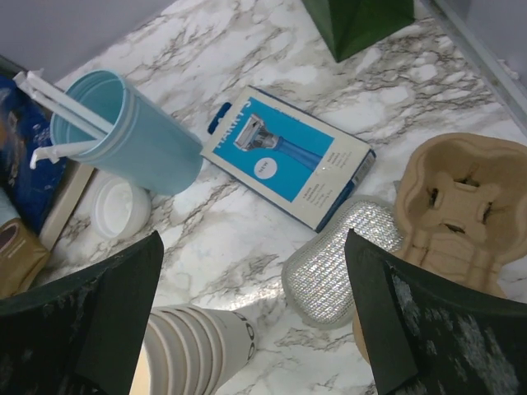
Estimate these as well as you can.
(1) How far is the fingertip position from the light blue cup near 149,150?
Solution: 11.1 in.
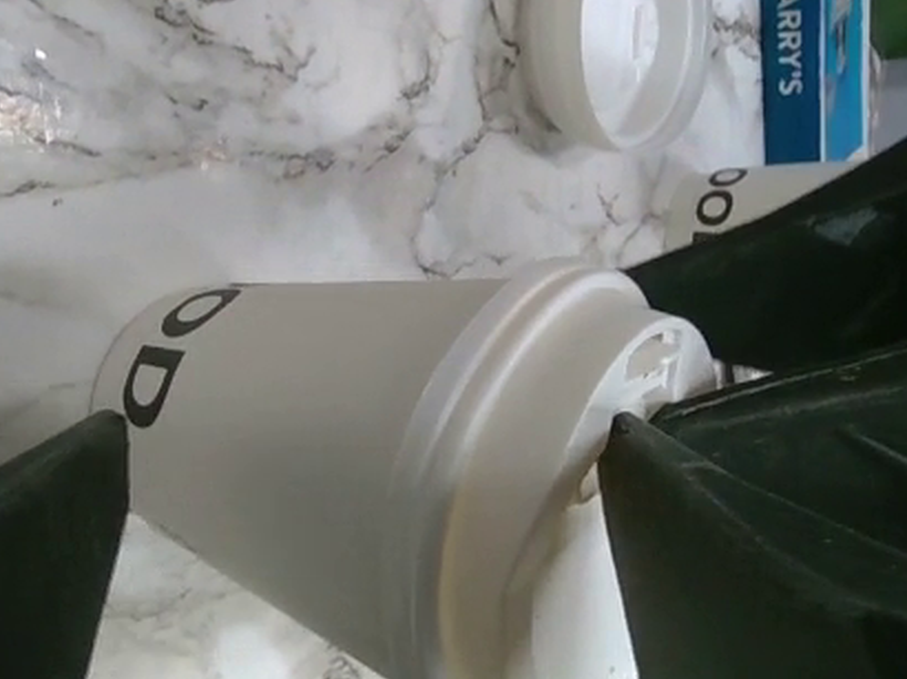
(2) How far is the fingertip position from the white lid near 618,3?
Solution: 9.4 in.
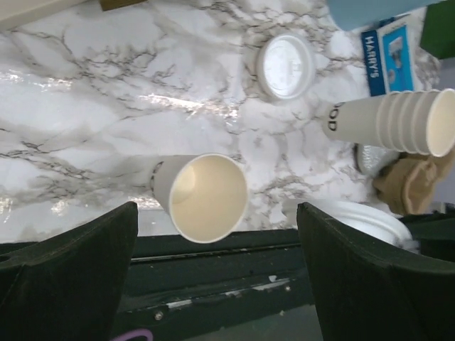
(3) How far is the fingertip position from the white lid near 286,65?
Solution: 12.7 in.
